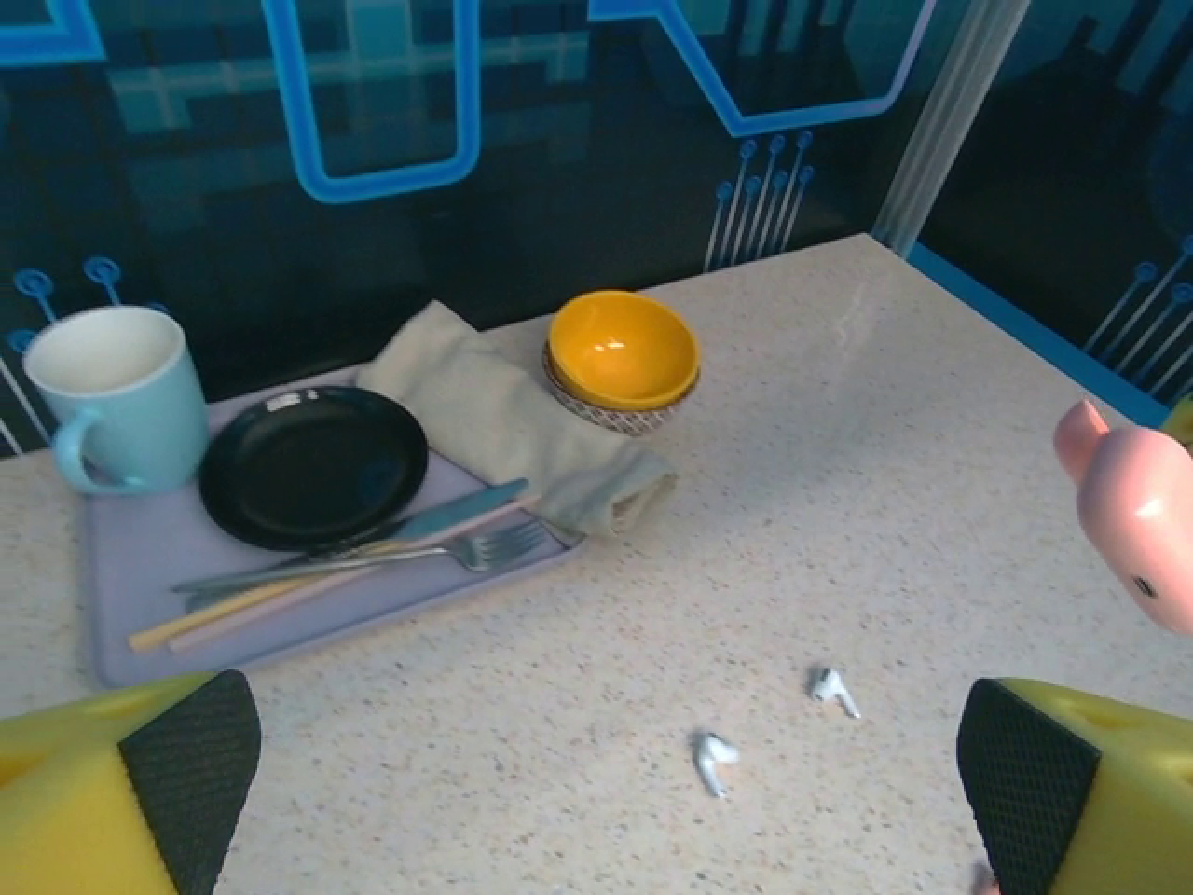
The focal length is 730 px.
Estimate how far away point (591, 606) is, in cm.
46.8
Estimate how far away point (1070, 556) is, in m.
0.542
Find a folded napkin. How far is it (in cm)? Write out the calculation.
Location: (506, 420)
Edges: (480, 477), (543, 387)
Apparent size = √((543 − 480)² + (477 − 387)²) = 110 px
Physical size ≈ 8.2 cm
Distance = focal length × physical size / apparent size = 730 × 8.2 / 110 = 54.4 cm
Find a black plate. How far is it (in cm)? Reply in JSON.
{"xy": [312, 468], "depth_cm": 50.2}
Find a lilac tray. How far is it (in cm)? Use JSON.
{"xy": [112, 625], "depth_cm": 41.7}
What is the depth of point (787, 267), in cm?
78.3
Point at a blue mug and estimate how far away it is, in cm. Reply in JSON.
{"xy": [112, 399], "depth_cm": 41.1}
